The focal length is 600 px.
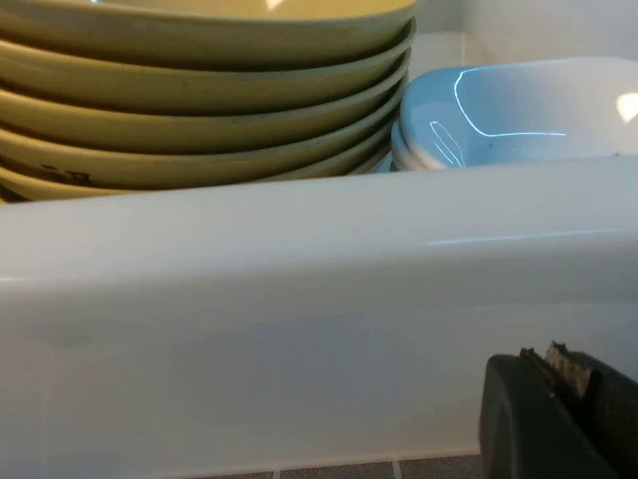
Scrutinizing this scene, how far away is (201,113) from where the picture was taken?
0.683 ft

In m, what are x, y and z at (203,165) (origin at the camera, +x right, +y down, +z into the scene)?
(-0.042, -0.027, 0.218)

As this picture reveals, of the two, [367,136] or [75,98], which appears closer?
[75,98]

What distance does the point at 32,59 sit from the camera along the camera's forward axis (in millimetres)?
194

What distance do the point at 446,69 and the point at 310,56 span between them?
8.3 centimetres

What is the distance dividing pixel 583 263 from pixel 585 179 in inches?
0.82

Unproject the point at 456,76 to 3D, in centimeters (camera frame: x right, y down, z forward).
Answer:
(6.0, -7.2, 26.6)

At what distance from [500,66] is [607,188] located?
0.514 ft

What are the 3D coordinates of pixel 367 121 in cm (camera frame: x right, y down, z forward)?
(2.0, -4.8, 24.3)

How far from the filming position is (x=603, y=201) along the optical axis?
0.134 m

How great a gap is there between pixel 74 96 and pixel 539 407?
176 mm

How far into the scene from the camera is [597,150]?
0.261 metres

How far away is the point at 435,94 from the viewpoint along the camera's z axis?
254 mm

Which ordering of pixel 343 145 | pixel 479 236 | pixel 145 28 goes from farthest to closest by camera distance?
pixel 343 145 > pixel 145 28 > pixel 479 236

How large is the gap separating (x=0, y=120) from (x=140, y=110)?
0.060 meters

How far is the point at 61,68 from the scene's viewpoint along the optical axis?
0.636 ft

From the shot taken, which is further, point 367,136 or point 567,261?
point 367,136

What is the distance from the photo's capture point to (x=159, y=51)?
0.193 meters

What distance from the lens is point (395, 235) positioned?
128mm

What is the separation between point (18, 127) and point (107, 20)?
2.49 inches

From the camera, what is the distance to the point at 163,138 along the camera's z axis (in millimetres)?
212

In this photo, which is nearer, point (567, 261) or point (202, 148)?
point (567, 261)

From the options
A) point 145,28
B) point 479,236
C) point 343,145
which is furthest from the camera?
point 343,145
